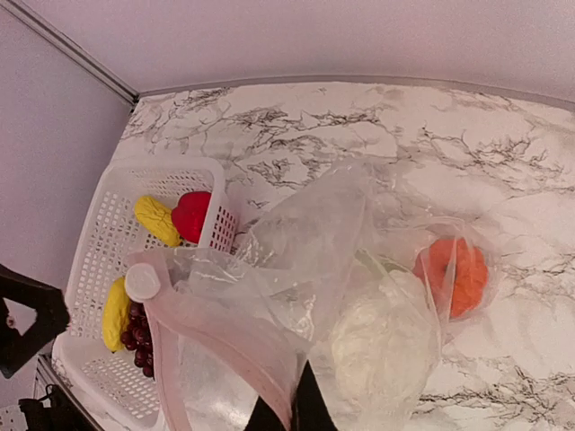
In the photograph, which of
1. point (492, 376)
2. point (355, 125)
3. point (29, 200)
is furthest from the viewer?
point (29, 200)

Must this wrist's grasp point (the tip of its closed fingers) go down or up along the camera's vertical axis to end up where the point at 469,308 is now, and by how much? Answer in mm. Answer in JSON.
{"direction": "down", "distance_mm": 47}

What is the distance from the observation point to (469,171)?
1.057ft

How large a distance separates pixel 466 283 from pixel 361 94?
294 mm

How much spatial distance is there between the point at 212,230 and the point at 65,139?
0.552 meters

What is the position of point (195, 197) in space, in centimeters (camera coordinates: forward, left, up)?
(40.0, 11.2, 2.1)

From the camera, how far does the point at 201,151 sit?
1.691ft

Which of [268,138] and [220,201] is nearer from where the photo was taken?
[220,201]

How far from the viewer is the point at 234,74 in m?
0.549

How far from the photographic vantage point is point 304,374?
0.081 meters

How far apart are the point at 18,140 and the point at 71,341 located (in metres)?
0.450

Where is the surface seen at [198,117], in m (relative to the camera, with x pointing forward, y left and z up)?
(0.551, 0.154, 0.180)

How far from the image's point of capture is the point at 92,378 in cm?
34.6

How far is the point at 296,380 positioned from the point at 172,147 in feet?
1.789

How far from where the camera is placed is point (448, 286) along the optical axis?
0.929 ft

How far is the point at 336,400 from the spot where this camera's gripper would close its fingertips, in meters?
0.273

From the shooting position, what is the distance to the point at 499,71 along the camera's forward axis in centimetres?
31.7

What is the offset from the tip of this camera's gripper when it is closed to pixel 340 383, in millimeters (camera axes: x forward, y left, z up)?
(212, -67, -139)

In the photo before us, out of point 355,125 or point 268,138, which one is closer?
point 355,125

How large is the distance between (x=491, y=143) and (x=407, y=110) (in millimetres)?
122

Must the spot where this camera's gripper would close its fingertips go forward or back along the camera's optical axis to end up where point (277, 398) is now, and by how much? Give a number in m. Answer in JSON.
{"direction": "back", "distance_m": 0.024}

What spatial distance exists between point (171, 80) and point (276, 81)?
28.2 cm

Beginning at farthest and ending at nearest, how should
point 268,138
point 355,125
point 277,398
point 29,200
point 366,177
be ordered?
point 29,200 → point 268,138 → point 355,125 → point 366,177 → point 277,398

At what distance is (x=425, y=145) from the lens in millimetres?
356

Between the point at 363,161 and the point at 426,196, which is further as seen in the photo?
the point at 363,161

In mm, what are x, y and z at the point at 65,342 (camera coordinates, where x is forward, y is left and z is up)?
(384, 344, -208)

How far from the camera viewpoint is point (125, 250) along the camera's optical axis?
481 mm
